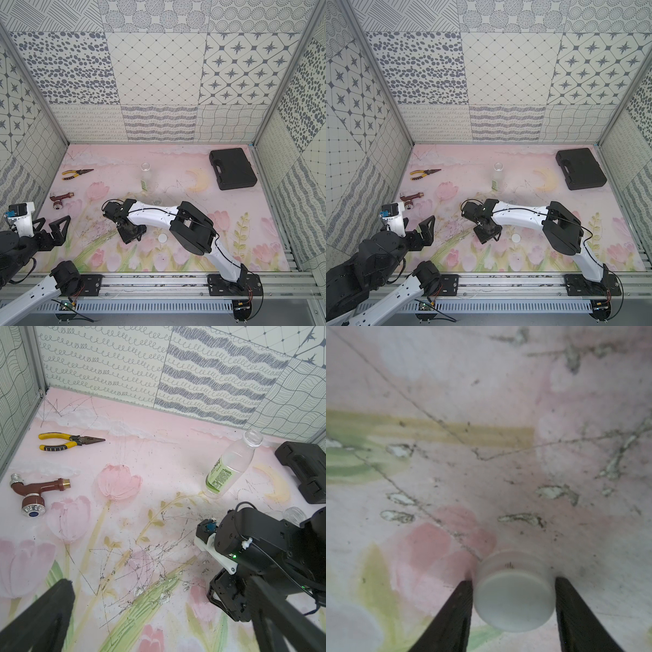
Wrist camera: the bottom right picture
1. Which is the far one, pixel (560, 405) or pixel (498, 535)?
Pixel (498, 535).
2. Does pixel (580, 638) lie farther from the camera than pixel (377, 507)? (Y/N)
N.
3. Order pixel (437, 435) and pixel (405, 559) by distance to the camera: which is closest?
Pixel (437, 435).
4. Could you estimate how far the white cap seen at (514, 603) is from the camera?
About 8.4 centimeters.
